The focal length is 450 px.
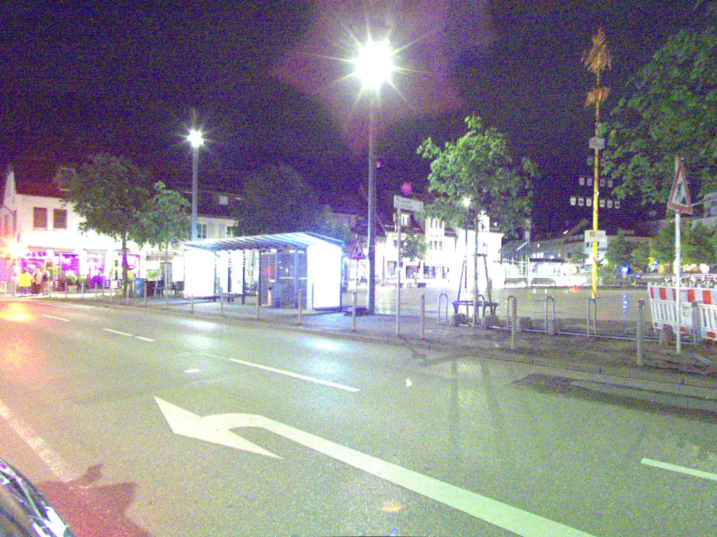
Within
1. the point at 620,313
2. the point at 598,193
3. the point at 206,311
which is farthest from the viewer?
the point at 598,193

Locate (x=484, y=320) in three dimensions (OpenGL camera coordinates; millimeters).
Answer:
(3192, -1273, -11208)

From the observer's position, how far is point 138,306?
1968cm

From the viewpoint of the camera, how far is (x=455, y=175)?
1177 cm

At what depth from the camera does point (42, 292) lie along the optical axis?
30.3 m

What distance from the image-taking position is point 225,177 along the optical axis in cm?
4589

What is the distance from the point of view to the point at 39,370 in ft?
22.8

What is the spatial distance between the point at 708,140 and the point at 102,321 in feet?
51.6

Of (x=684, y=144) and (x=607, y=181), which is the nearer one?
(x=684, y=144)

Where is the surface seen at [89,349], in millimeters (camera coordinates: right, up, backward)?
(-5041, -1479, -8650)

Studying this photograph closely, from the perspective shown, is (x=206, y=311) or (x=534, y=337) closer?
(x=534, y=337)

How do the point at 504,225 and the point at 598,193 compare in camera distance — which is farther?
the point at 598,193

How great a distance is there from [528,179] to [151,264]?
34.6 meters

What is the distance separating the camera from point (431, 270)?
204ft

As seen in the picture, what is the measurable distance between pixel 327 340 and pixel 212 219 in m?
34.3

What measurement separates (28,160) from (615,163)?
4127cm

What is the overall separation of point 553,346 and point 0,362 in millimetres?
9568

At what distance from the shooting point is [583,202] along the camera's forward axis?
2235 centimetres

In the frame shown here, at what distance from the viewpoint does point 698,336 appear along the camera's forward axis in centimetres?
841

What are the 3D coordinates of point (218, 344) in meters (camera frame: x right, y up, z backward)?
(-2.85, -1.51, -9.30)

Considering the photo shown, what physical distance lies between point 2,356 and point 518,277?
4388 cm

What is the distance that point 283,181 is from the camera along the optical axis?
3499 centimetres

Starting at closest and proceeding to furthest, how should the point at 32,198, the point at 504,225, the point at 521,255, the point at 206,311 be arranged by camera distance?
the point at 504,225 < the point at 206,311 < the point at 32,198 < the point at 521,255
